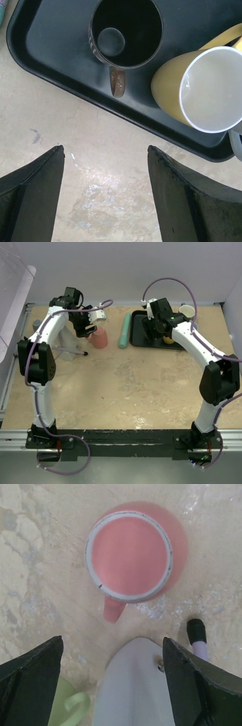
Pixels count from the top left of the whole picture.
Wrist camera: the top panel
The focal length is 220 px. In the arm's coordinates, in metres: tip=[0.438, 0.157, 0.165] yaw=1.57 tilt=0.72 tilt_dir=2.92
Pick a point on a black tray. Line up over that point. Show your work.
Black tray: pixel (41, 56)
Going straight down, the gripper lands at: (85, 131)
Error right in the image ≈ -0.052 m
Error up in the image ≈ 0.094 m
Image right, in the arm's axes = (cos(yaw), sin(yaw)) = (cos(1.57), sin(1.57)) = (0.001, 1.000)
Image up, in the arm's axes = (-sin(yaw), cos(yaw)) = (-1.000, 0.001)
Move = error right × image right + error up × image up = -0.052 × (0.001, 1.000) + 0.094 × (-1.000, 0.001) = (-0.094, -0.052) m
New position = tip + move = (0.438, 0.157) + (-0.094, -0.052) = (0.344, 0.105) m
Length of the move = √((-0.094)² + (-0.052)²) = 0.107 m
Already lined up (within 0.02 m)? 0.107 ≥ 0.02, so no
